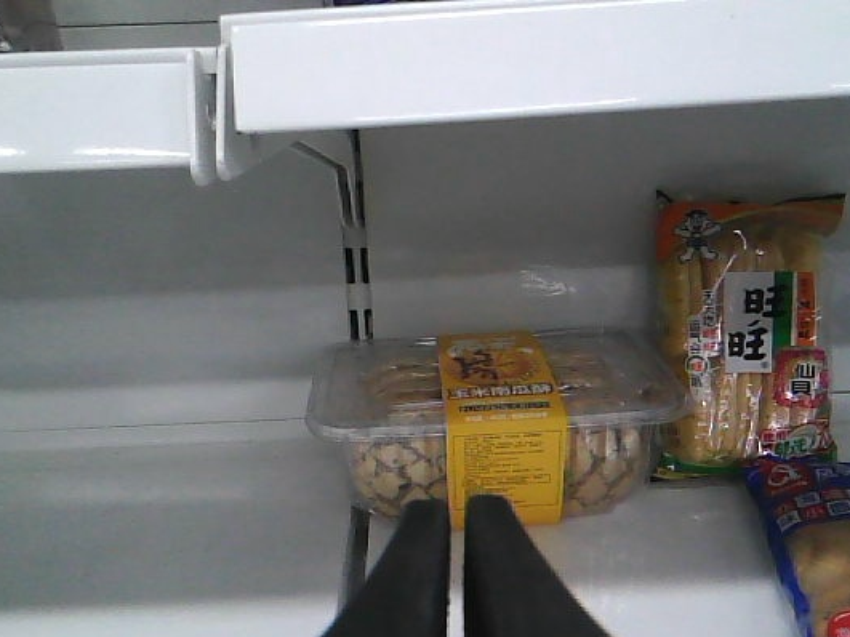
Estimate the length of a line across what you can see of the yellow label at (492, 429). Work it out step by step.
Real span ≈ 7.1 cm
Edge pixels: (447, 433), (568, 424)
Span in pixels = sqrt((568 - 447)^2 + (433 - 424)^2) = 121 px
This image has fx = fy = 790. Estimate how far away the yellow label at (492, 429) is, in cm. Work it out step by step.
Depth = focal length * real span / span in pixels = 790 * 7.1 / 121 = 46.4 cm
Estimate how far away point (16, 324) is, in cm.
59.7
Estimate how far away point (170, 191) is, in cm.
56.1
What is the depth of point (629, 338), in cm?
57.9
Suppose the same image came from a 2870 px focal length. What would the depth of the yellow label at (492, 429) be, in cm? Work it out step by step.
Depth = focal length * real span / span in pixels = 2870 * 7.1 / 121 = 168.4 cm
